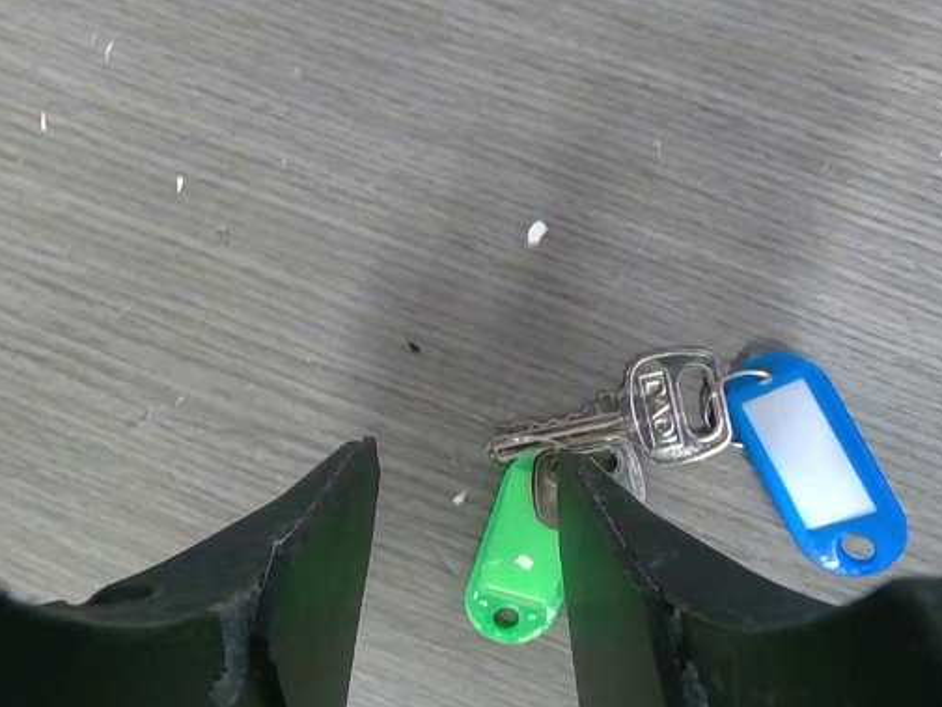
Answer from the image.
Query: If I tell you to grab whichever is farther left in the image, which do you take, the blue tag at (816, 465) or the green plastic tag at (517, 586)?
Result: The green plastic tag.
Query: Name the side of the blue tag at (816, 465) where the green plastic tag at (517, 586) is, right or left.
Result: Left.
